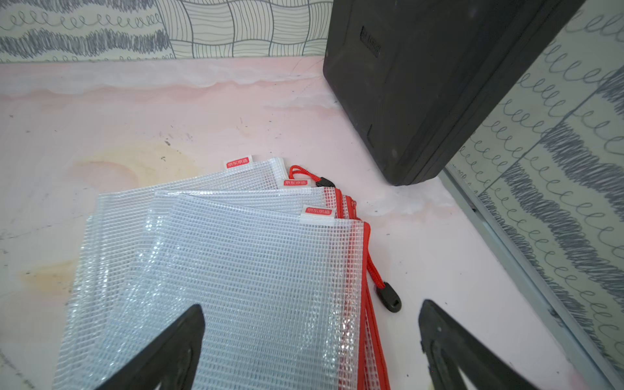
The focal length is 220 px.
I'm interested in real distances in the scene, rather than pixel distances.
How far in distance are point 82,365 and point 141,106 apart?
0.275 m

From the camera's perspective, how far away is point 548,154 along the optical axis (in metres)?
0.237

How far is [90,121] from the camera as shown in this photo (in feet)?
0.879

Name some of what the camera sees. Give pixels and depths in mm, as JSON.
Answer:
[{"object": "bag", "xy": [256, 270], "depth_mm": 183}]

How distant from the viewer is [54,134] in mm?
249

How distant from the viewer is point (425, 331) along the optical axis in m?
0.088

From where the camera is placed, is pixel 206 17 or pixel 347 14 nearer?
pixel 347 14

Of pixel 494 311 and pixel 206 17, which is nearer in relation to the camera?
pixel 494 311

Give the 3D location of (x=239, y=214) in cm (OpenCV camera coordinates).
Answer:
(-6.7, 1.9, 21.2)

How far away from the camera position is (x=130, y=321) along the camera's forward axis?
0.155m

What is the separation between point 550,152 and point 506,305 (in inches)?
6.38

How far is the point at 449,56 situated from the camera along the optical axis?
16.0 cm

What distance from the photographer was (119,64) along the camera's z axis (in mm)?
348

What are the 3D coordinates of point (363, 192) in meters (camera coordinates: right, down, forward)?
(0.063, 0.000, 0.251)

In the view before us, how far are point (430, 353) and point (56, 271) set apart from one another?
0.846ft

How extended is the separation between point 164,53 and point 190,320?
42.2 cm

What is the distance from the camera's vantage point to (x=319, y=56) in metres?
0.426

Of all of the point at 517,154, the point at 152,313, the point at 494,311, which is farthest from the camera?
the point at 517,154
